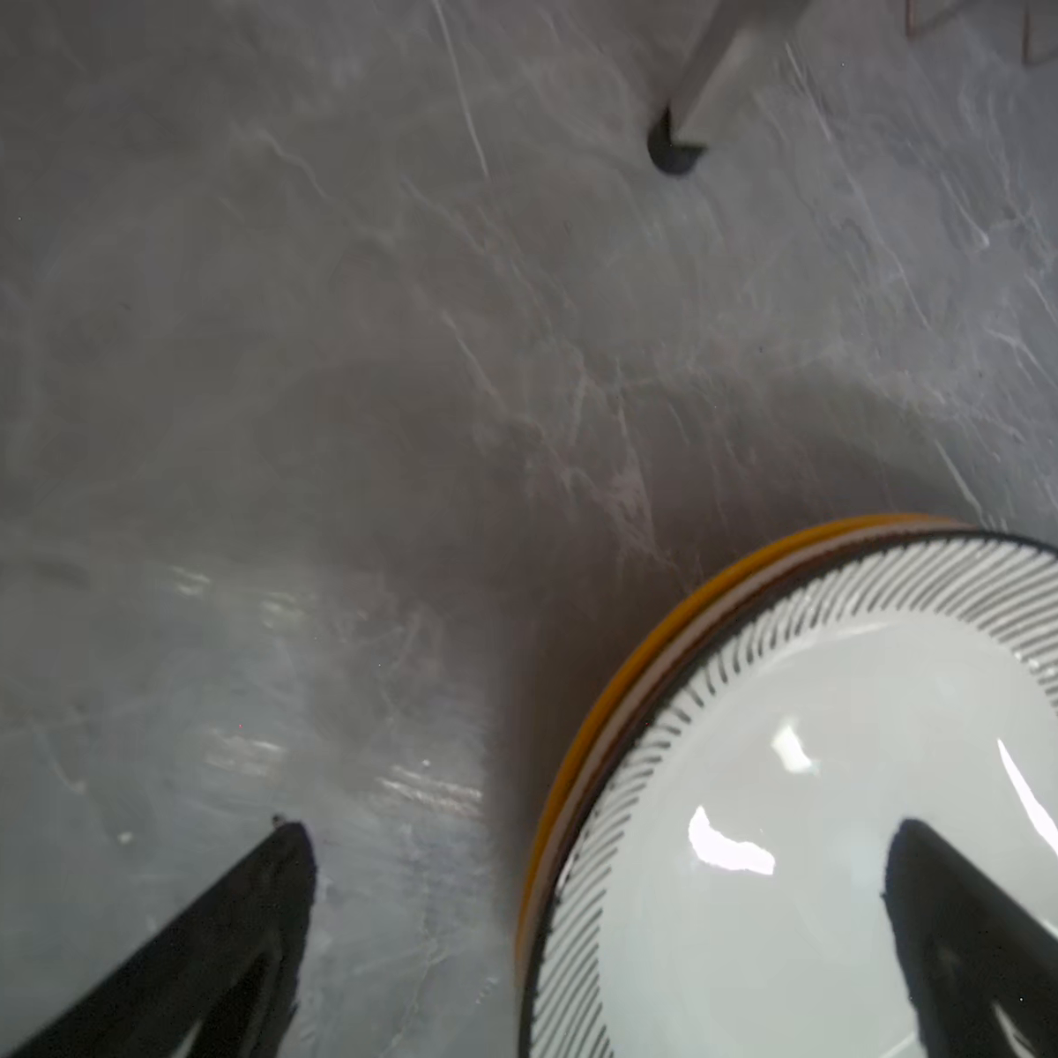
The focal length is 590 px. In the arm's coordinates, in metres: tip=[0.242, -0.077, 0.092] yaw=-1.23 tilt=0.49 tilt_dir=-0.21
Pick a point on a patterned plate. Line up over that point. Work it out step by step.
Patterned plate: pixel (945, 681)
Going straight down, the gripper lands at: (522, 691)
Gap right in the picture ≈ 0.128 m
Gap up in the picture ≈ -0.001 m
Picture right, in the arm's axes = (cos(yaw), sin(yaw)) = (cos(-1.23), sin(-1.23)) = (0.334, -0.942)
Picture up, in the arm's axes = (-sin(yaw), cos(yaw)) = (0.942, 0.334)
Move = gap right × picture right + gap up × picture up = 0.128 × (0.334, -0.942) + (-0.001) × (0.942, 0.334) = (0.042, -0.121) m
Target = tip + move = (0.242, -0.077) + (0.042, -0.121) = (0.284, -0.198) m
Length of the move = √(0.042² + (-0.121)²) = 0.128 m
Lined up before moving (within 0.02 m)? 0.128 ≥ 0.02, so no
